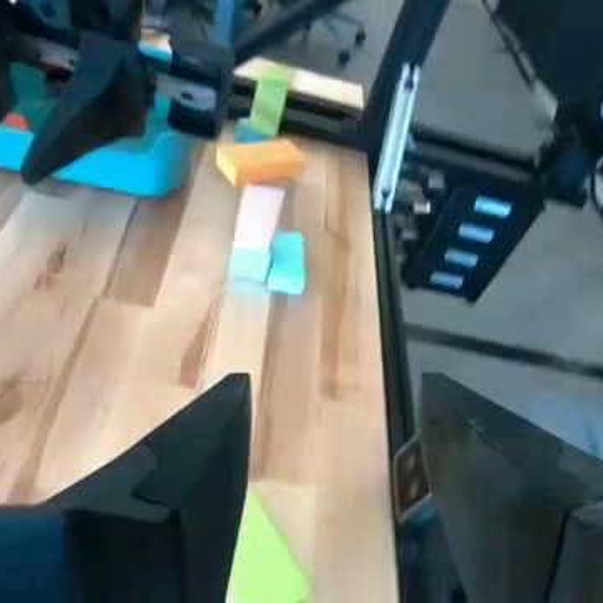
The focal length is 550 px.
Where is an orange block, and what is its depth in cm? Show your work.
Pixel: (257, 161)
Edge pixels: (219, 167), (303, 158)
Size in the image = √((303 − 219)² + (167 − 158)²) = 84 px
Actual size ≈ 6.4 cm
Distance from the camera = focal length × actual size / size in the image = 550 × 6.4 / 84 = 41.9 cm
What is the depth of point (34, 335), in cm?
37.1
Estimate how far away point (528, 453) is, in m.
0.072
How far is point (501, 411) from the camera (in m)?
0.087
